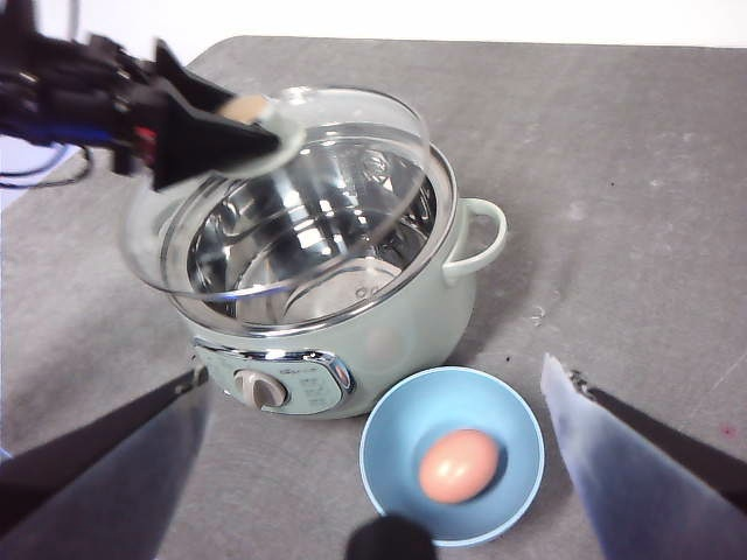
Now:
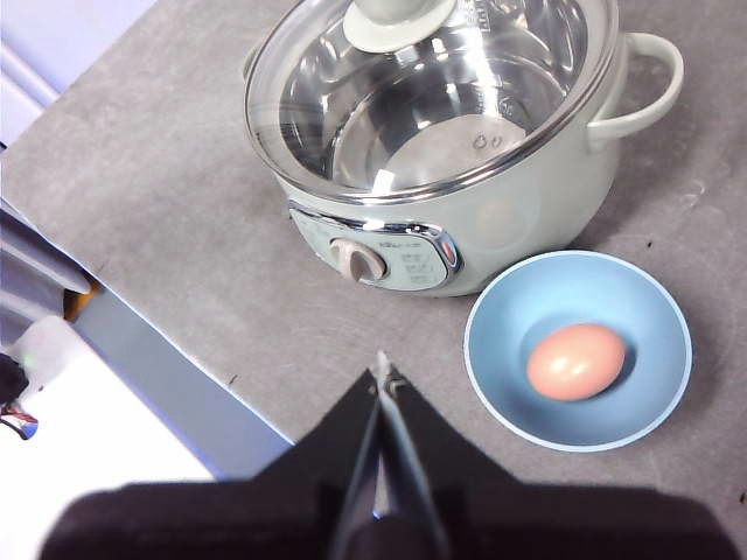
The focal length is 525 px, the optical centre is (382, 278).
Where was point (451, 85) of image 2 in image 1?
[338, 236]
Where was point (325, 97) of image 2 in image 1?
[227, 248]
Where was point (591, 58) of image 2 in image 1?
[440, 216]
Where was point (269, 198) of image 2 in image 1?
[171, 341]
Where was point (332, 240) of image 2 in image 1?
[236, 372]
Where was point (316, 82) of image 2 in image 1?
[220, 236]
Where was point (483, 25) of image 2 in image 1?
[360, 190]
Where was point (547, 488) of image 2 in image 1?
on the gripper
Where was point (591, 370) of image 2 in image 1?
[472, 470]
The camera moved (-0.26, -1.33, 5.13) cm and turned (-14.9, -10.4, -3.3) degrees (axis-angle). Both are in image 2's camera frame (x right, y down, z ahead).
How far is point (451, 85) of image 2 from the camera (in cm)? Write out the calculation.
In image 1: (338, 236)
Lens distortion: small
Without the rotation = (338, 236) rotated by (14.9, 10.4, 3.3) degrees = (441, 92)
Disparity in x = 441 − 451 = -10 px
Pixels from centre = 441 − 382 = 59 px
Depth = (focal length × move right − pixels from centre × move ahead) / disparity = (525 × (-0.26) − 59 × 5.13) / (-10) = (-136.5 − 302.67) / (-10) = -439.17 / (-10) = 43.9 cm
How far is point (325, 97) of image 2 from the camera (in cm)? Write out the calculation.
In image 1: (227, 248)
Lens distortion: small
Without the rotation = (227, 248) rotated by (14.9, 10.4, 3.3) degrees = (328, 103)
Disparity in y = 103 − 97 = 6 px, too small to triangulate
Depth by eye ≈ 40.4 cm
